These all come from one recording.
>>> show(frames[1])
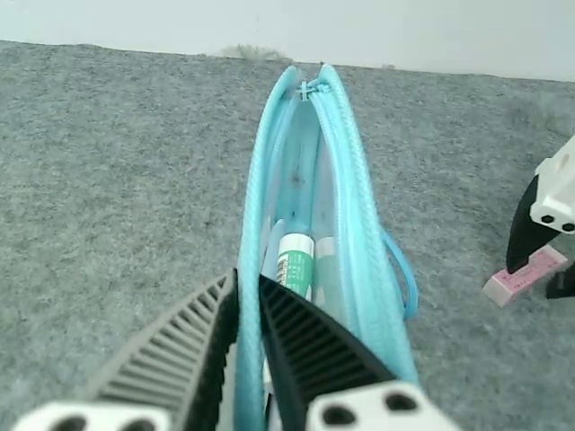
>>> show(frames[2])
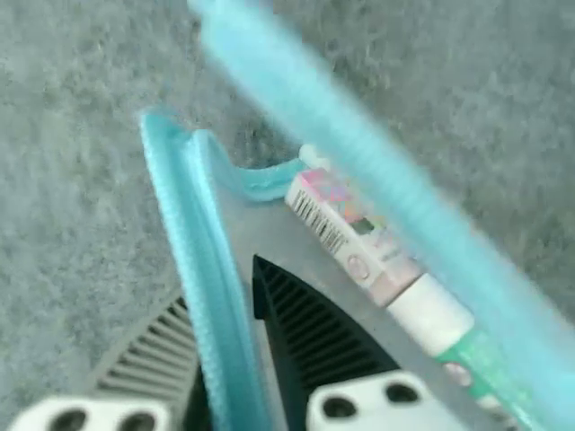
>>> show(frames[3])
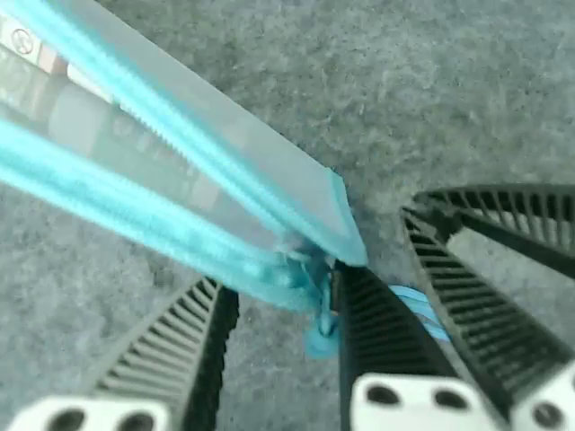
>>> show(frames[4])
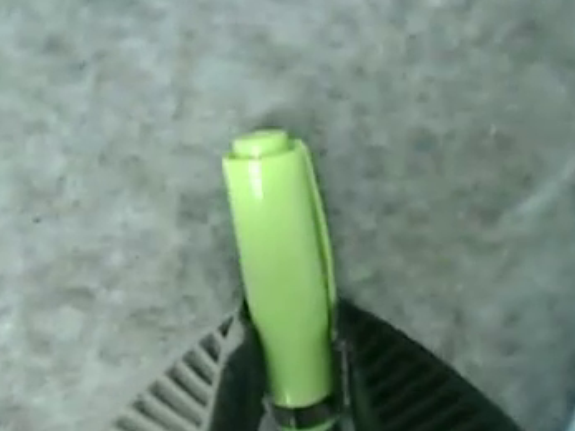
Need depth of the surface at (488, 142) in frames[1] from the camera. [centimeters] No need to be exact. Depth: 48 cm.
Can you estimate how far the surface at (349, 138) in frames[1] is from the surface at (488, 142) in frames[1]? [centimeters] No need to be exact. ~40 cm
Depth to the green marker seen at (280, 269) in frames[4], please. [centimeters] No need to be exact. About 12 cm from the camera.
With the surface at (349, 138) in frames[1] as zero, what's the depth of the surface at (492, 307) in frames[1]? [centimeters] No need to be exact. Looks like 18 cm.
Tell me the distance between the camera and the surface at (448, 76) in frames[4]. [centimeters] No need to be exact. Roughly 12 cm.
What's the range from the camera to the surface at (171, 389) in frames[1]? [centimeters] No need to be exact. Close to 8 cm.
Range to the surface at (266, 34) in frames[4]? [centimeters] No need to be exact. It's roughly 12 cm from the lens.
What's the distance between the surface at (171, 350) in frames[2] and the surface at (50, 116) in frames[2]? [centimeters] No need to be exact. About 12 cm.
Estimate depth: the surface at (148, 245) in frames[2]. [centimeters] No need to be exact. The surface at (148, 245) in frames[2] sits about 17 cm away.
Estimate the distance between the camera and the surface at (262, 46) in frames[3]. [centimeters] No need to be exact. Looks like 20 cm.
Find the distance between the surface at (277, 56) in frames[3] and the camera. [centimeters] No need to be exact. About 20 cm.
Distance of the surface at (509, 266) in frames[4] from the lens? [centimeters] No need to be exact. 13 cm.
